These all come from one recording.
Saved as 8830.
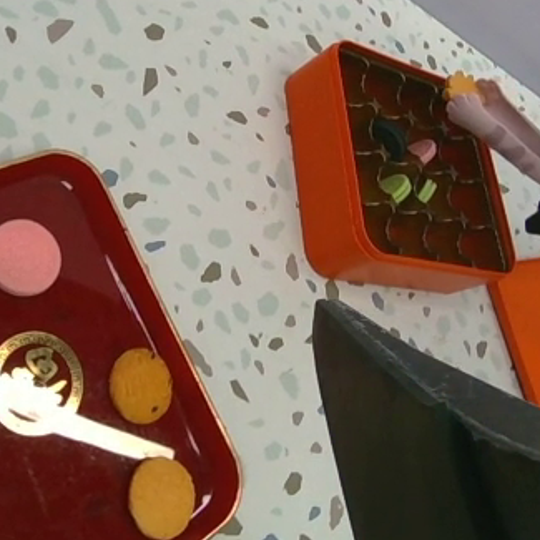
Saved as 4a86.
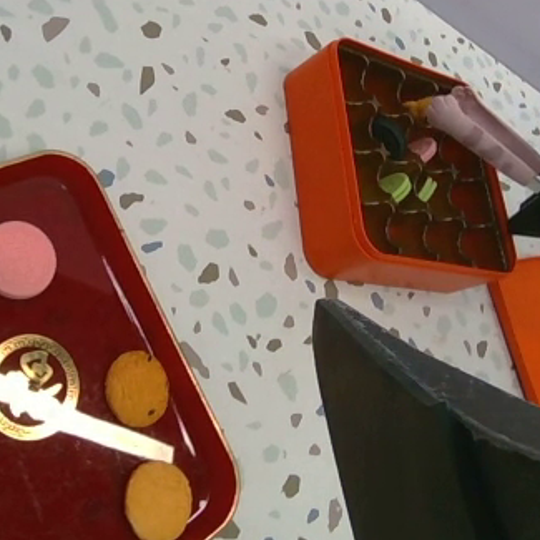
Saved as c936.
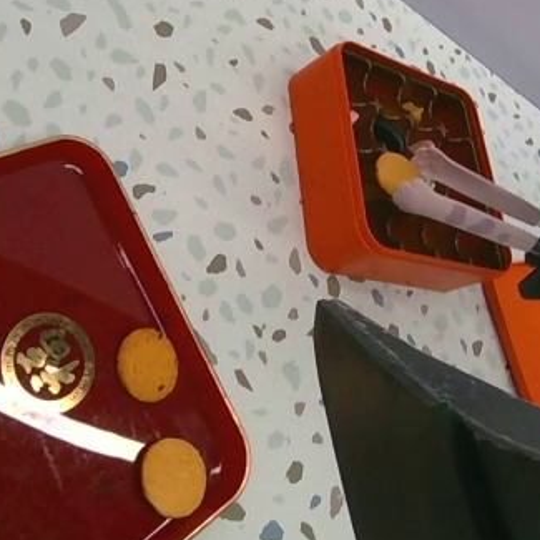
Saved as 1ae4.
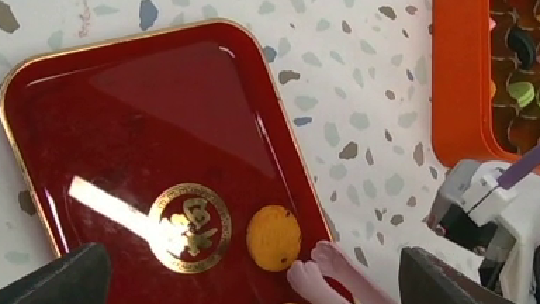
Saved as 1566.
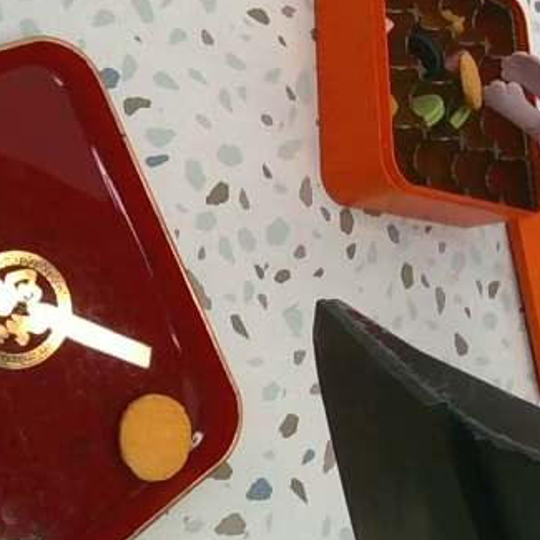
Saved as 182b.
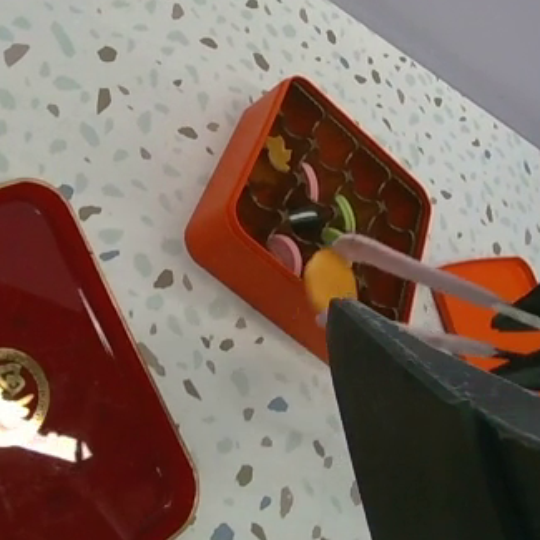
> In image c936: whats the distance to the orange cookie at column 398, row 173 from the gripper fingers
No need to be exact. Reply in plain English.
37 centimeters away.
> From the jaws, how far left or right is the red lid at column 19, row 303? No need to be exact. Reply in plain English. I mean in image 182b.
9 centimeters left, more or less.
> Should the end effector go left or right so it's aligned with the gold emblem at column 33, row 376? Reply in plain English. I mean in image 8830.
Pretty sure it's left.
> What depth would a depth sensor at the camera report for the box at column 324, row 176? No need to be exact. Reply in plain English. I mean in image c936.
It's 50 centimeters away.
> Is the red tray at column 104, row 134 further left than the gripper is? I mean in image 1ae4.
Yes
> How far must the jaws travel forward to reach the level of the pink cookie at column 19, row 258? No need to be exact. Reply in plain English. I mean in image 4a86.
14 centimeters along the approach axis.
